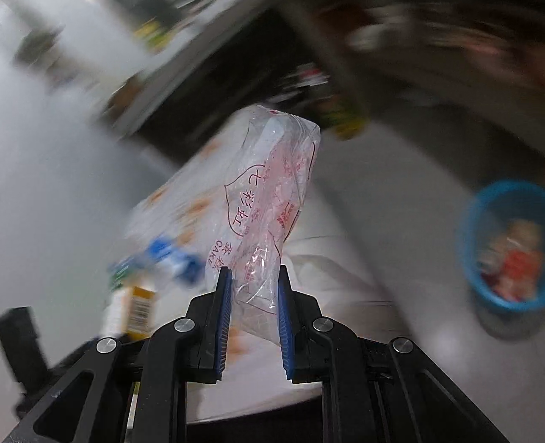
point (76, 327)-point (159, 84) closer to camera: point (76, 327)
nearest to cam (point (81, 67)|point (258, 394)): point (258, 394)
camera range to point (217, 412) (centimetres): 18.7
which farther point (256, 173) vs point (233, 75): point (233, 75)
